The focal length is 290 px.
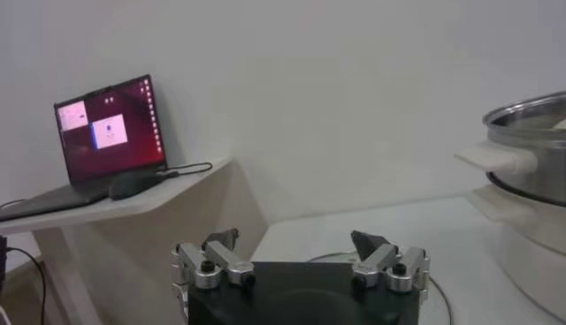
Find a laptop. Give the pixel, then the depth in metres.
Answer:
[110, 131], 0.881 metres

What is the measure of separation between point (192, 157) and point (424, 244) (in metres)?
0.63

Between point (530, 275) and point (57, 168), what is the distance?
4.192ft

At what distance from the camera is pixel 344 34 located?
0.67 m

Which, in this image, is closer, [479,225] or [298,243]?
[479,225]

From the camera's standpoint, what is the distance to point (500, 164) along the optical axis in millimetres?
281

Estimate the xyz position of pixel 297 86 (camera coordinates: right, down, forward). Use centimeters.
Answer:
(3.6, -20.0, 71.9)

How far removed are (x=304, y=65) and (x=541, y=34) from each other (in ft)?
1.55

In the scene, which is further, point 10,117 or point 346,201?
point 10,117

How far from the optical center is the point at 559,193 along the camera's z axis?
266 millimetres

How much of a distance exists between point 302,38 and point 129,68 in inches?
20.82

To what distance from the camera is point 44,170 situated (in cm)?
103.6

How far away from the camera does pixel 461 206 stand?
611 millimetres

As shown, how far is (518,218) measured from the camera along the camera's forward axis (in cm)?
29.7

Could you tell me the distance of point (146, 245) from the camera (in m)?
0.95

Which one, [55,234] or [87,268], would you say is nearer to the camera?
[55,234]

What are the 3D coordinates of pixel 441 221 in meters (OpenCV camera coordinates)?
(0.312, 0.106, 0.570)

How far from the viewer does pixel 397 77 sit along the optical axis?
2.137 ft
